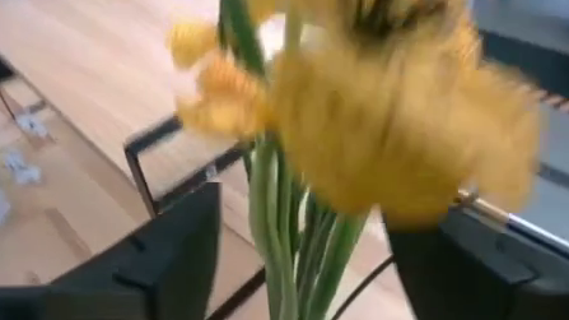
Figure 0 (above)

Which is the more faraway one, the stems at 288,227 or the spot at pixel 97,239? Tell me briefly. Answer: the spot at pixel 97,239
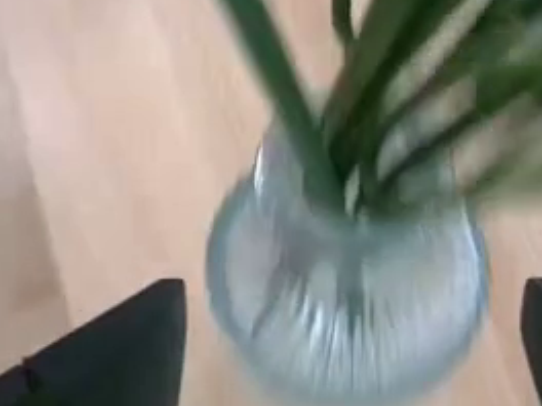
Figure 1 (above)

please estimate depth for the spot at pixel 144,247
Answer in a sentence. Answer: The depth is 23.4 cm.
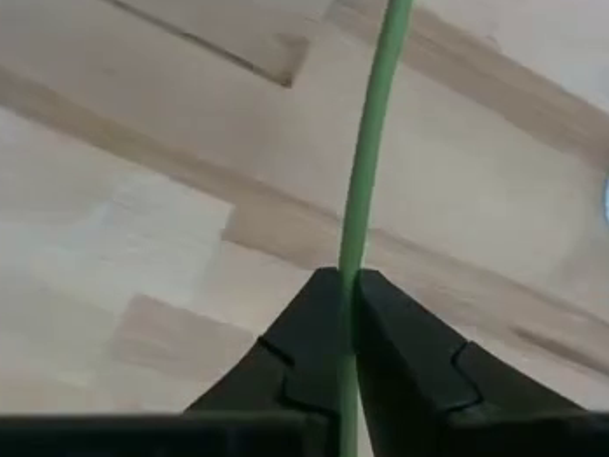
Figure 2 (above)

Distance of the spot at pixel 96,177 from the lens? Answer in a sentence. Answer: It's roughly 19.9 cm from the lens.
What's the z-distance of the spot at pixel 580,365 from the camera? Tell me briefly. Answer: Somewhere near 28.1 cm.
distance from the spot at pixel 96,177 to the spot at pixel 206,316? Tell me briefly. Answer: Around 7.2 cm.
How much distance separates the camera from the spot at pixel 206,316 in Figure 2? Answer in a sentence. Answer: The spot at pixel 206,316 in Figure 2 sits about 23.3 cm away.
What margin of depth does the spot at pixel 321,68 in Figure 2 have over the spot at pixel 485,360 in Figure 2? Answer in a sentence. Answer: I'd say 12.9 cm.
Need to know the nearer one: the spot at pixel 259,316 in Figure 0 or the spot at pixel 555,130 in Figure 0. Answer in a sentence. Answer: I'd say the spot at pixel 259,316 in Figure 0.
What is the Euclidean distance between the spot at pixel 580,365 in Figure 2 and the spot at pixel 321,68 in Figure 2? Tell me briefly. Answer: Somewhere around 19.7 cm.
